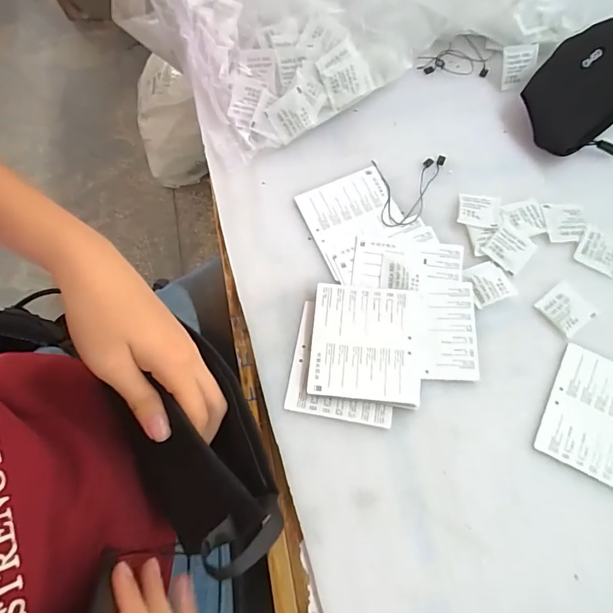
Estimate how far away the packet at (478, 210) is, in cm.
42.0
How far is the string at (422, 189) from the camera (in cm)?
42.8
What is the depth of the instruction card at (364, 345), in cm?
37.0
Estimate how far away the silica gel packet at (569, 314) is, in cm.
38.6
